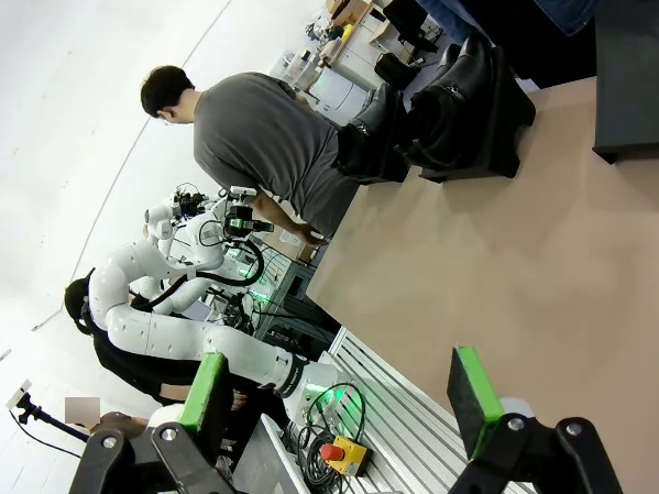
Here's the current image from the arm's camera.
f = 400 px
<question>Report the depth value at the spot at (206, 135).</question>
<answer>137.0 centimetres</answer>
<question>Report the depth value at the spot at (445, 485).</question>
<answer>58.1 centimetres</answer>
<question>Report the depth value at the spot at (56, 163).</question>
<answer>275.8 centimetres</answer>
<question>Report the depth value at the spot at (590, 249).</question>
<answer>42.5 centimetres</answer>
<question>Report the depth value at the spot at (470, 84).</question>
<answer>60.9 centimetres</answer>
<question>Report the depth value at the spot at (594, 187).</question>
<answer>45.4 centimetres</answer>
